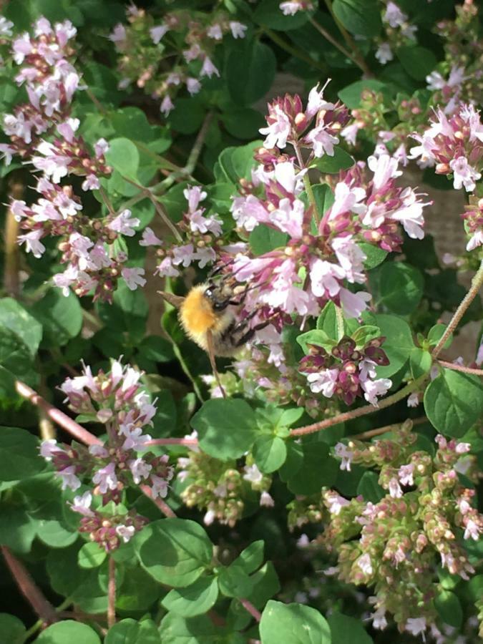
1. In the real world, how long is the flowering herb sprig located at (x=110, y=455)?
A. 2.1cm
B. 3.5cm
B
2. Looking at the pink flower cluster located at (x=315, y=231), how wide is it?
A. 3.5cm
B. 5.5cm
A
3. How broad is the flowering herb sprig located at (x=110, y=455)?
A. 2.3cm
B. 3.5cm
A
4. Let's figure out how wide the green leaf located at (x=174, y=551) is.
1.2cm
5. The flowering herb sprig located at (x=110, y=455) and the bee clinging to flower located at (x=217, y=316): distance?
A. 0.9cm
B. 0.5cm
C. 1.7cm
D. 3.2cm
D
